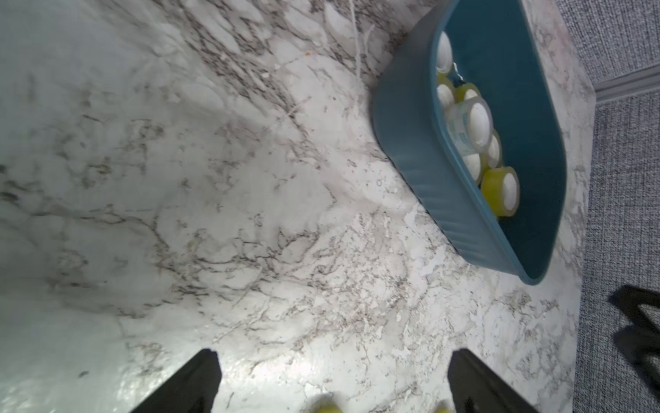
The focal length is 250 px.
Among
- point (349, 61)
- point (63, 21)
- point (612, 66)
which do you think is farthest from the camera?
point (612, 66)

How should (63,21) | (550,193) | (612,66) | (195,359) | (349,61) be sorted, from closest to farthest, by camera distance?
(195,359), (63,21), (349,61), (550,193), (612,66)

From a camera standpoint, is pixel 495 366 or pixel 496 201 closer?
pixel 496 201

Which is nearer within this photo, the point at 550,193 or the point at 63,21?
the point at 63,21

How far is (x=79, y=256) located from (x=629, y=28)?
0.866m

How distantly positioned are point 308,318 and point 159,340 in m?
0.084

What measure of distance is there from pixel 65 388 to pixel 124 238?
0.201 ft

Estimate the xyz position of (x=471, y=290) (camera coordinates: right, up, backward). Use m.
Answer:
(0.161, -0.090, -0.288)

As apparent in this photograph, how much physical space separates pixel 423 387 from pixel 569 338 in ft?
1.622

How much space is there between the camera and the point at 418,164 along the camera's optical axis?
18.7 cm

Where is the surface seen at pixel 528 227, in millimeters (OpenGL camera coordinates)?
(216, -22, -278)

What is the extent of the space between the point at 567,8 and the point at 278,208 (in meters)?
0.676

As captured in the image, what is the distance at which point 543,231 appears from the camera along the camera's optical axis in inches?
10.51

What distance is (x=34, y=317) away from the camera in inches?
3.90

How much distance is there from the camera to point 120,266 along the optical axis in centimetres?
11.4

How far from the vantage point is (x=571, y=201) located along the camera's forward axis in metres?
0.509

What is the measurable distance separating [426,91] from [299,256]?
0.391ft

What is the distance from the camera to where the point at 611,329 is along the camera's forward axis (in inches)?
21.25

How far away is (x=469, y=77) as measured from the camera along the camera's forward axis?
0.263 metres

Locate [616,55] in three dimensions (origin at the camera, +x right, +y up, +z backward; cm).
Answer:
(61.4, 30.5, -55.9)

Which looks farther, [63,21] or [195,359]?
[63,21]

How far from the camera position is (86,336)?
107 millimetres

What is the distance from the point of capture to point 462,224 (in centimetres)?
21.1
